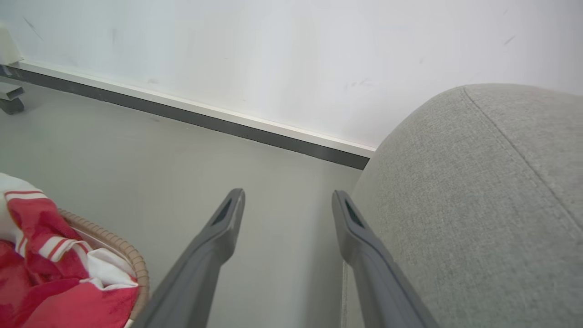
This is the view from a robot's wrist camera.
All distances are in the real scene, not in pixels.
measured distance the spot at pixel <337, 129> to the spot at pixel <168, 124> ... 43cm.
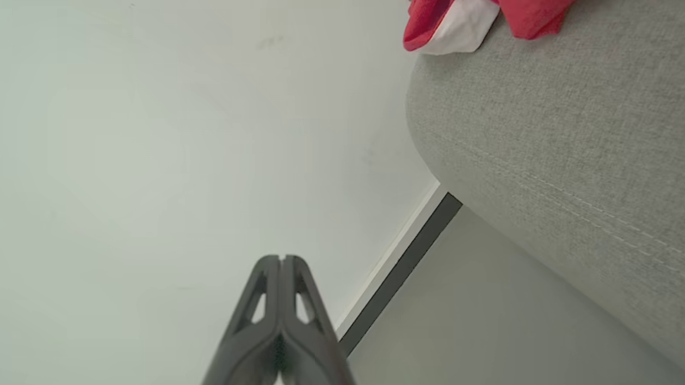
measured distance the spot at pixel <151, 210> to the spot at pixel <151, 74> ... 21cm.
